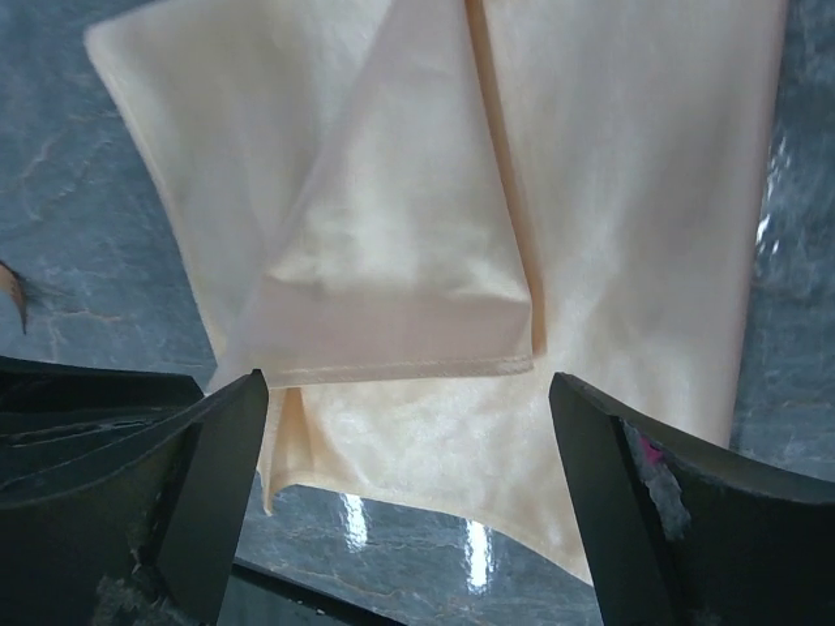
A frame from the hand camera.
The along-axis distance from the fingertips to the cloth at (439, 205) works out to 7.5 centimeters.
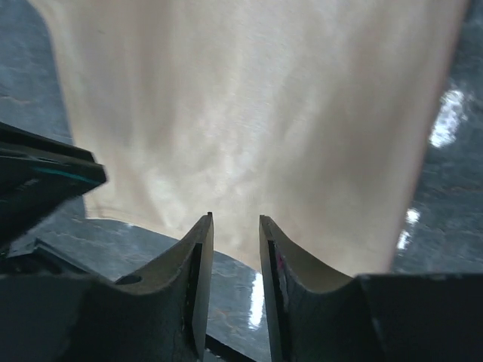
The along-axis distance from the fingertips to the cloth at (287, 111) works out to 5.2 centimeters.
